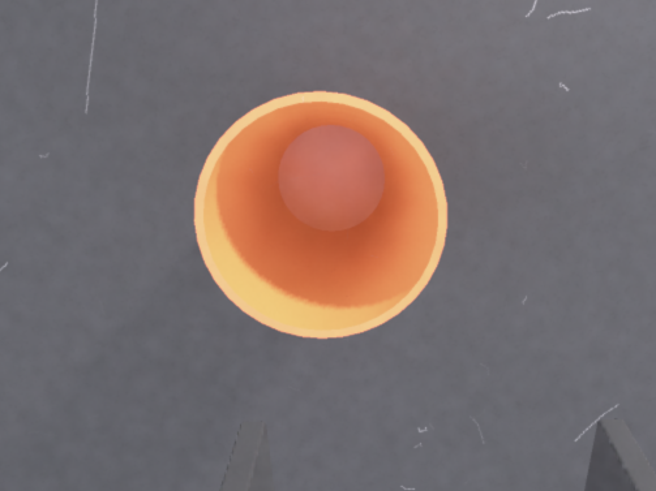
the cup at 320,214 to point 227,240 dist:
3.4 inches
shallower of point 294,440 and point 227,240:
Point 227,240
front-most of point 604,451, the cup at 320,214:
Point 604,451
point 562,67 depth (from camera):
10.6 inches
